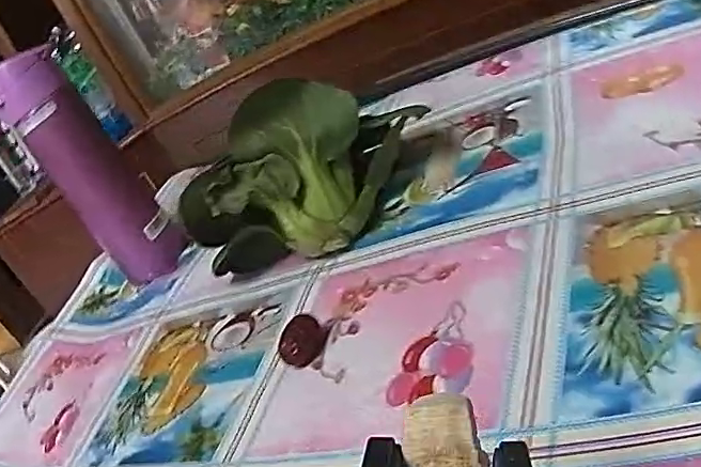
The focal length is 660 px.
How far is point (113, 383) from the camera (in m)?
0.398
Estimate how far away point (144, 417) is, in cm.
34.5
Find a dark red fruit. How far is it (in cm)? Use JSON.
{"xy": [300, 341], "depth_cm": 31.1}
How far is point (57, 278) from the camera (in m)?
1.512
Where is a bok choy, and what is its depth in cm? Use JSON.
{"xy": [295, 186], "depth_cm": 36.1}
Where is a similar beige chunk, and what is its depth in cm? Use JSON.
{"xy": [445, 458], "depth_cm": 11.3}
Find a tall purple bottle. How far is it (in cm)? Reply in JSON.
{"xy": [81, 165], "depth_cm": 45.2}
